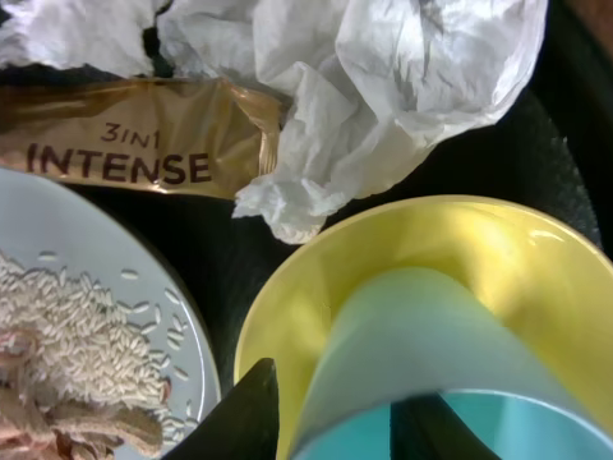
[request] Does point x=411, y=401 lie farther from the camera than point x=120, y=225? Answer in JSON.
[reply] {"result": false}
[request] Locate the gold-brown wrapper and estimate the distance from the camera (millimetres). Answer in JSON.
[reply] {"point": [114, 146], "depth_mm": 126}
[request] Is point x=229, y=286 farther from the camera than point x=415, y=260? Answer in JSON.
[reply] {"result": true}
